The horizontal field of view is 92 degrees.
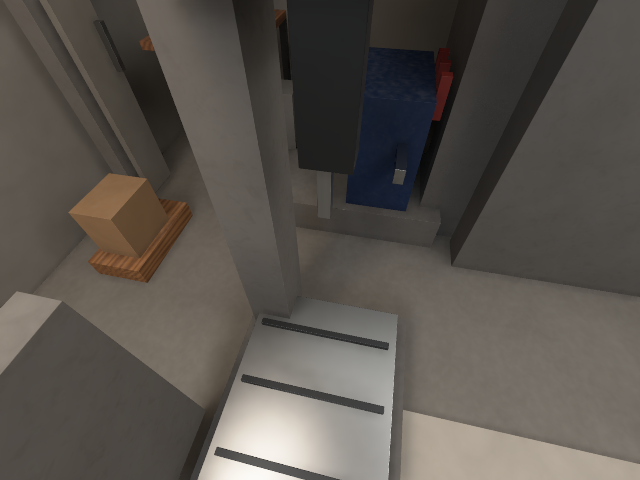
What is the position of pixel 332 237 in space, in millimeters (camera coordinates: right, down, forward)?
(101, -20, 2505)

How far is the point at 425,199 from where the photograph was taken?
7.447 ft

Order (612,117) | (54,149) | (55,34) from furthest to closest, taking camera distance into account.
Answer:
1. (54,149)
2. (55,34)
3. (612,117)

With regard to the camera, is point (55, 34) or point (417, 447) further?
point (55, 34)

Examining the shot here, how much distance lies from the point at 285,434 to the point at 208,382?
66.6 centimetres

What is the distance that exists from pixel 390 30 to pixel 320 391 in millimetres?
2686

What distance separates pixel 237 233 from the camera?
1.208m

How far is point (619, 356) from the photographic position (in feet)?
6.166

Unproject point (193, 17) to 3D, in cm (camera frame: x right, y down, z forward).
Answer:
(-26.8, -47.2, 65.6)

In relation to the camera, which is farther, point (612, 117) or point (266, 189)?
point (612, 117)

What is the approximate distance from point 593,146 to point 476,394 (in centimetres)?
140.3

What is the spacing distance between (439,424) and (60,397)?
1.659 meters

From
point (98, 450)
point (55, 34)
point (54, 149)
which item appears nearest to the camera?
point (98, 450)

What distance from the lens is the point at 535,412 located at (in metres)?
1.689

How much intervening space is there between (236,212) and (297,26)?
2.237 feet

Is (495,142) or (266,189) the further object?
(495,142)

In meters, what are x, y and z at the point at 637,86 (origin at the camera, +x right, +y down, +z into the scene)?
(1.275, -0.617, 1.243)

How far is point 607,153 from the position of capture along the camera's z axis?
4.799 ft

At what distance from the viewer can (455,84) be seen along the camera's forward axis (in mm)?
1752

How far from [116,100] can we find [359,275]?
7.132 feet

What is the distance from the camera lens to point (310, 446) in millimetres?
1328

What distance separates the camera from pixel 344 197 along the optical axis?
2398mm

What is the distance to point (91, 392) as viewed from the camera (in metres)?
0.805
